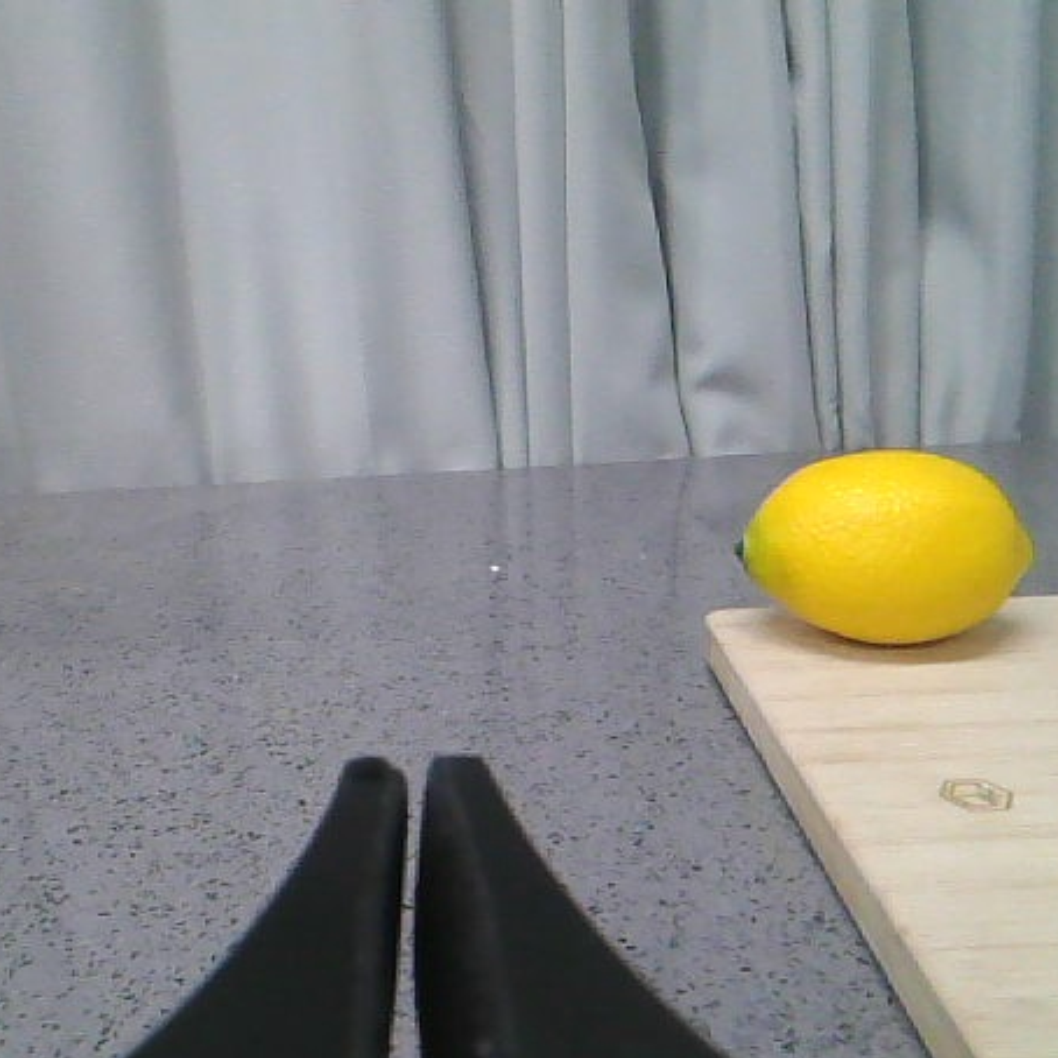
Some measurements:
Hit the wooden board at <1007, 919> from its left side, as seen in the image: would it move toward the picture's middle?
No.
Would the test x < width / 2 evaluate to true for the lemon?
No.
